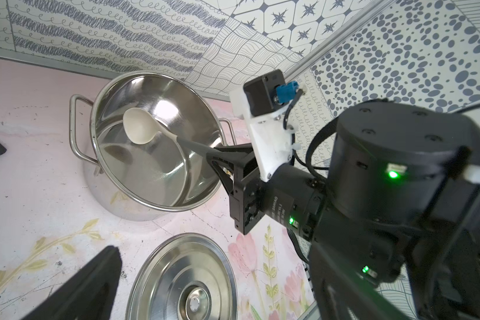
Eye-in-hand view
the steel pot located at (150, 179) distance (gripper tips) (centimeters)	41.8
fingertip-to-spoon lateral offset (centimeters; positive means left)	15.5
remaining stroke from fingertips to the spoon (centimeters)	33.5
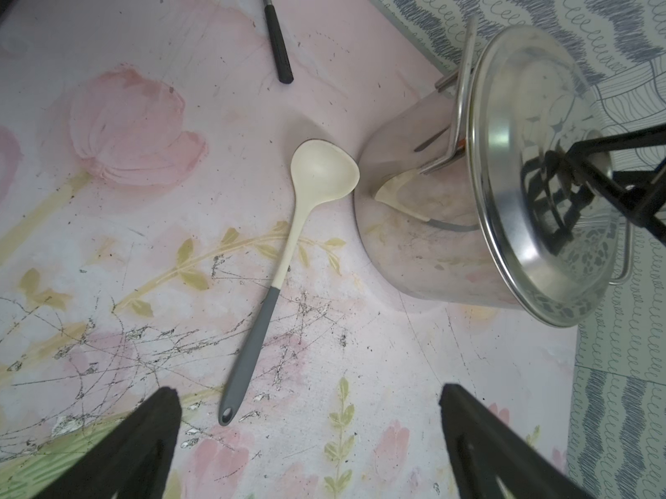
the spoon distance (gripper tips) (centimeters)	26.8
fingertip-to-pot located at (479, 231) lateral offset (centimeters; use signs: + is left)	-13.3
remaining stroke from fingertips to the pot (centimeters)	13.7
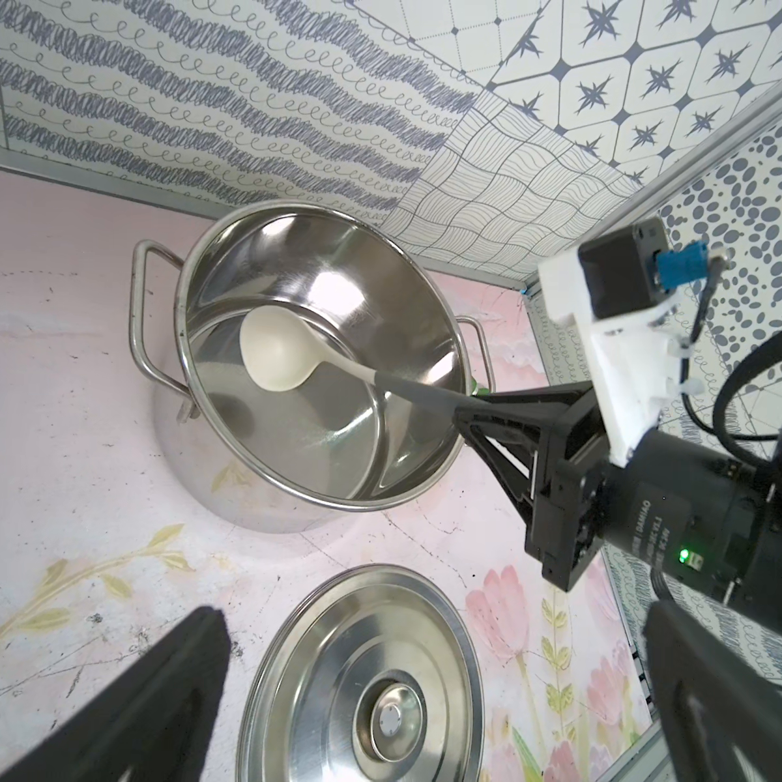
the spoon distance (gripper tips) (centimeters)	35.5
